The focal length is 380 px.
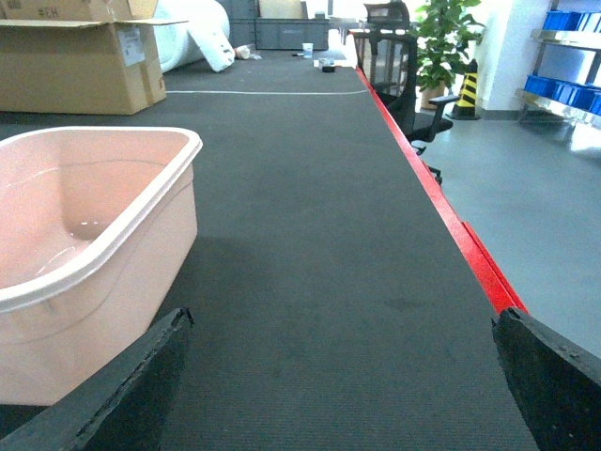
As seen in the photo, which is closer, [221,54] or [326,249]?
[326,249]

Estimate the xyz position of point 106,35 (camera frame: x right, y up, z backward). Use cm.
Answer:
(-53.4, 53.4, -100.3)

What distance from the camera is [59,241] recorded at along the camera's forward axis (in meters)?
0.500

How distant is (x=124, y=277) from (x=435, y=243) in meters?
0.399

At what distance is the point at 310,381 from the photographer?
0.336 metres

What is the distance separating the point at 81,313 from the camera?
0.256m

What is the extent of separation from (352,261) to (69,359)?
0.325 meters

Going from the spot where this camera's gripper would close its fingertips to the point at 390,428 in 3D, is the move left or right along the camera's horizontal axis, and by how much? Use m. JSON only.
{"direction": "right", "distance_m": 0.058}

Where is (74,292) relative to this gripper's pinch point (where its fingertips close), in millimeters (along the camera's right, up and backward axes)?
(-159, -15, -142)

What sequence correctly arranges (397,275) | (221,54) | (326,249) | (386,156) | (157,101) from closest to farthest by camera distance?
(397,275)
(326,249)
(386,156)
(157,101)
(221,54)

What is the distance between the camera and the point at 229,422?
0.304 m

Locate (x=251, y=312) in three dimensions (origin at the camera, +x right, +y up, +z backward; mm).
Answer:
(-59, -85, -409)

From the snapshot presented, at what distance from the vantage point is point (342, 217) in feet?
1.959

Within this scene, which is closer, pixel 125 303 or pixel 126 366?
pixel 126 366

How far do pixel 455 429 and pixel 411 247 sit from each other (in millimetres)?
264

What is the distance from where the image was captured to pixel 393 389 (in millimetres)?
329

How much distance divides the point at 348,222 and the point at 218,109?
79.5 centimetres

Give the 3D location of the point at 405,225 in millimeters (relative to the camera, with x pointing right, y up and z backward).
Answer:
(152, 12, -576)

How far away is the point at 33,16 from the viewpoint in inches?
40.44

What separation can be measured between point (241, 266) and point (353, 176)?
14.01 inches

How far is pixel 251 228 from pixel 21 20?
1024mm

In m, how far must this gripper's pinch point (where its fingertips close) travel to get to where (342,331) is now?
0.297

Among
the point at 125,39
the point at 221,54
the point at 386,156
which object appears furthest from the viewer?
the point at 221,54

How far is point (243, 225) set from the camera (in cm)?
57.2

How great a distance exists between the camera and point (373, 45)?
211.4cm

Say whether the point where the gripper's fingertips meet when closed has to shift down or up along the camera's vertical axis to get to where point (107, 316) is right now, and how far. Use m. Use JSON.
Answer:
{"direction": "down", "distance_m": 0.040}
